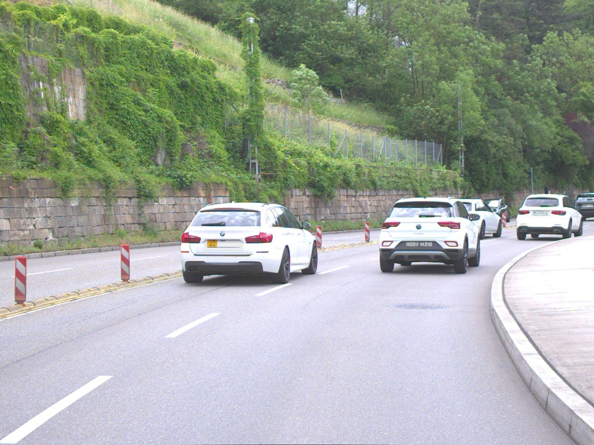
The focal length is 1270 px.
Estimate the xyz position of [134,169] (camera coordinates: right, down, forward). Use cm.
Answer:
(-534, -173, 4183)

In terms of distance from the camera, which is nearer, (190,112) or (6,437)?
(6,437)

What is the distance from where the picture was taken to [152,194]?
41.9 m

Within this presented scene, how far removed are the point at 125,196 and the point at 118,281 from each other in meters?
16.9

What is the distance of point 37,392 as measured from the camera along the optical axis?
32.5ft

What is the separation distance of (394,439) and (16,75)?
2997 centimetres

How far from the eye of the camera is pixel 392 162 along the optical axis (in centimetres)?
6869

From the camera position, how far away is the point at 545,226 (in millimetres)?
44102

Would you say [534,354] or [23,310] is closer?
[534,354]

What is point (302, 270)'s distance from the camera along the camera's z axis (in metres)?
23.5

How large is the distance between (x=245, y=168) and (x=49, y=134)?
1503cm

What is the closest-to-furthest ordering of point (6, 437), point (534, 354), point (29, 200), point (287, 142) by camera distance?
point (6, 437), point (534, 354), point (29, 200), point (287, 142)

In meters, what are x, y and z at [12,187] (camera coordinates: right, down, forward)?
(-7.46, -0.93, 33.31)

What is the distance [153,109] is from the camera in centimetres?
4460

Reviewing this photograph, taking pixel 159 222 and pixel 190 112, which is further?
pixel 190 112

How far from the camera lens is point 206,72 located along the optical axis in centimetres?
4993

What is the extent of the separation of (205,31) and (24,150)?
43258 mm

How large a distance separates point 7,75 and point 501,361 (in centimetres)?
2647

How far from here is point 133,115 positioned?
4383 centimetres

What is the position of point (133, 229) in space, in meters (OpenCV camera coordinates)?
(-5.14, 0.22, 40.09)

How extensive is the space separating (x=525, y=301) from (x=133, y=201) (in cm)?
2514

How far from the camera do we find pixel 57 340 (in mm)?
13429

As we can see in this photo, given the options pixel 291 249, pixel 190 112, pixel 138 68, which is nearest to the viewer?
pixel 291 249
